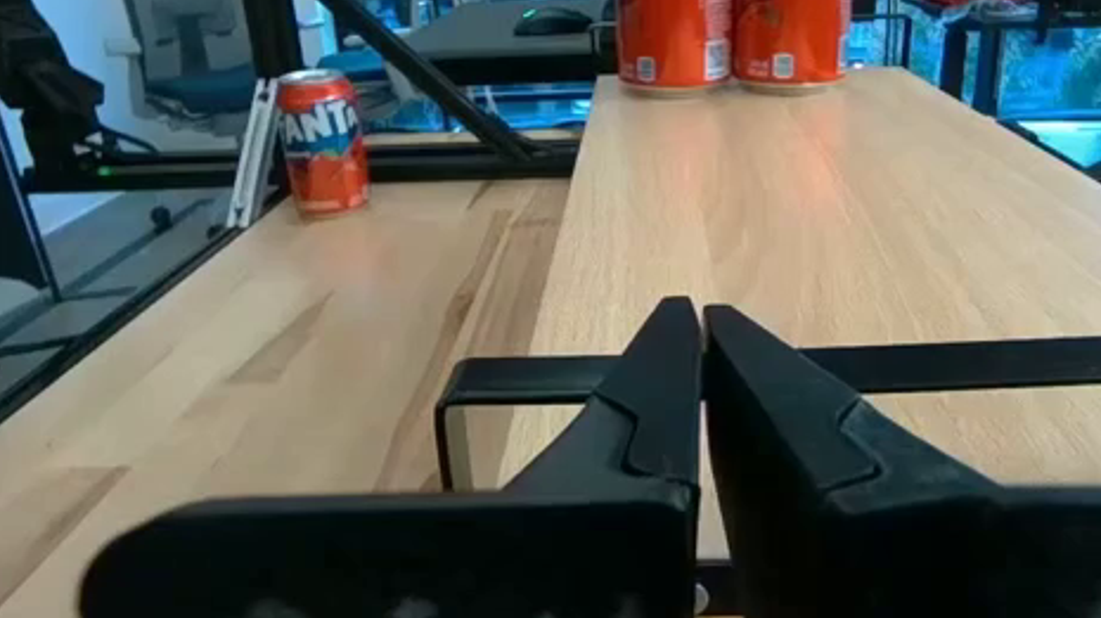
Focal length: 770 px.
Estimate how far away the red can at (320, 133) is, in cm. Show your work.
Physical span ≈ 12.9 cm
Edges: (310, 69), (334, 211)
Span in pixels = √((334 − 310)² + (211 − 69)²) = 144 px
Distance from the camera = focal length × physical span / span in pixels = 770 × 12.9 / 144 = 69.0 cm
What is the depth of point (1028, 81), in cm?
362.8
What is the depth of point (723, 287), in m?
0.213
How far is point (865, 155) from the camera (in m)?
0.320
